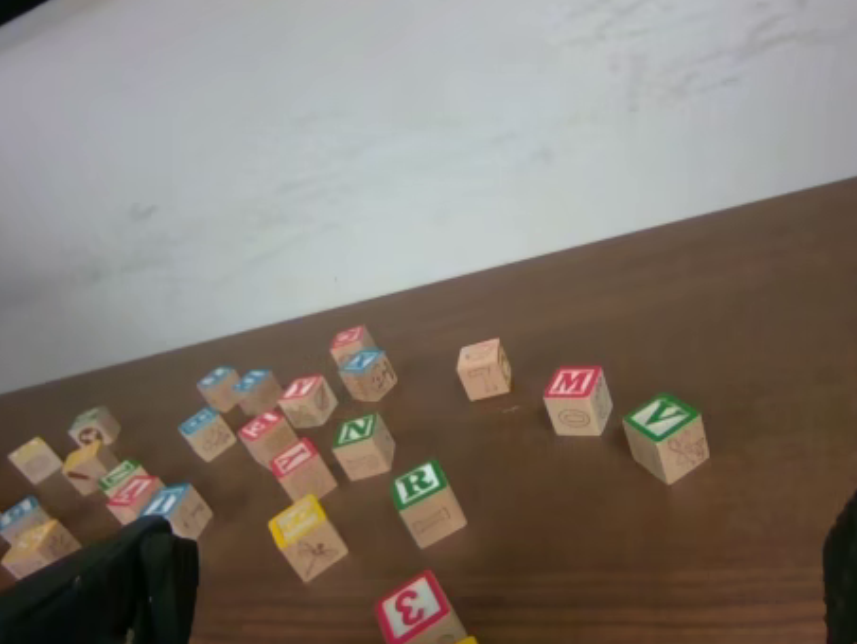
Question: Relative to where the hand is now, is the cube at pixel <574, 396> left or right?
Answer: right

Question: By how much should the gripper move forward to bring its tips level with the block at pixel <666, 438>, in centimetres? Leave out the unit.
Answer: 19

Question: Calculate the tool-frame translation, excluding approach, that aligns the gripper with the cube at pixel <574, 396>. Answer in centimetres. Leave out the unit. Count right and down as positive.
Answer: (+5, +12)

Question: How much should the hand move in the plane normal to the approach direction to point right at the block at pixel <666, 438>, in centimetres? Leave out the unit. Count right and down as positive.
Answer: (+9, +11)

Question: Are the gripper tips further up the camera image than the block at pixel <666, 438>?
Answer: no

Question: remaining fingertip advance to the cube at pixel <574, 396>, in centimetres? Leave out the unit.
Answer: 24

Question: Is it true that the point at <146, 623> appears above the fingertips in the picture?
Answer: no

